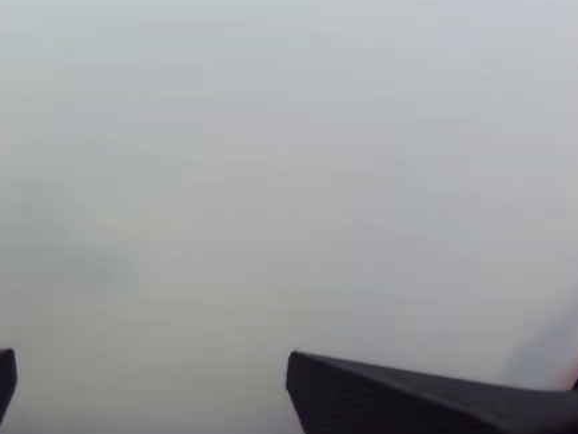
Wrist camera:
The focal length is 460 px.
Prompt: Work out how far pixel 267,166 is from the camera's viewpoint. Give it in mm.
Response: ~478 mm

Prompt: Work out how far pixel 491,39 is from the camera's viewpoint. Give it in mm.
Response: ~484 mm

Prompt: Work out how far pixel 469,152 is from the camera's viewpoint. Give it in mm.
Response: ~536 mm

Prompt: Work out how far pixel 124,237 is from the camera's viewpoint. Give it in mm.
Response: ~468 mm

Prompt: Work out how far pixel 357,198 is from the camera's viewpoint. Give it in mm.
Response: ~520 mm

